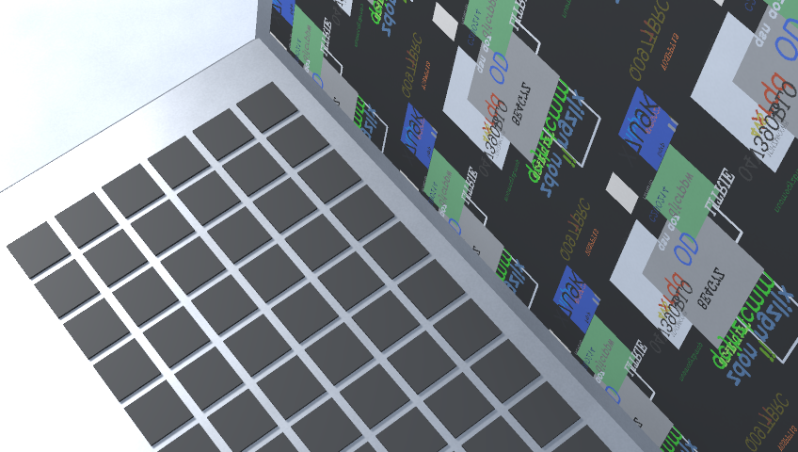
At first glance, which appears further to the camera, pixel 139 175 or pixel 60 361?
pixel 139 175

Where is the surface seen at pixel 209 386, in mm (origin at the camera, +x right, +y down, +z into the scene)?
(-61, 51, 438)

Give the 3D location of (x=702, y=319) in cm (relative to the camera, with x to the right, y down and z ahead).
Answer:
(8.2, 2.5, 37.2)

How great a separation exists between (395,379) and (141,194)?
11.3 cm

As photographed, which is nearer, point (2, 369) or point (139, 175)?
point (2, 369)

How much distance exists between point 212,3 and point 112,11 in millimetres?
39

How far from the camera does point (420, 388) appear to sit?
0.436 m

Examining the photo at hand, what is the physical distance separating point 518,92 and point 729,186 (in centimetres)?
7.7

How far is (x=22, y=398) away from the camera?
43.9 centimetres

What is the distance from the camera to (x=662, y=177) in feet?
1.181

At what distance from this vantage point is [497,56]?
0.396 m

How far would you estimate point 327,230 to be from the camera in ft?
1.532

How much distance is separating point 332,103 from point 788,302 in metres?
0.199

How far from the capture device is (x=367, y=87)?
0.462 meters

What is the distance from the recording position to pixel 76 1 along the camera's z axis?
539mm

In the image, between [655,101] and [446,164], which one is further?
[446,164]

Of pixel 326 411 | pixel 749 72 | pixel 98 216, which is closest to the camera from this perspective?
pixel 749 72

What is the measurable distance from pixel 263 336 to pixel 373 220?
0.056 meters

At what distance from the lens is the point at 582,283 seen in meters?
0.410

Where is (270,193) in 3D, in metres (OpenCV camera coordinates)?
(-0.044, -0.011, 0.475)

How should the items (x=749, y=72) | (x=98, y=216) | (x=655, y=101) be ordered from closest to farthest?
(x=749, y=72) < (x=655, y=101) < (x=98, y=216)

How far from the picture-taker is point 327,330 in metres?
0.448
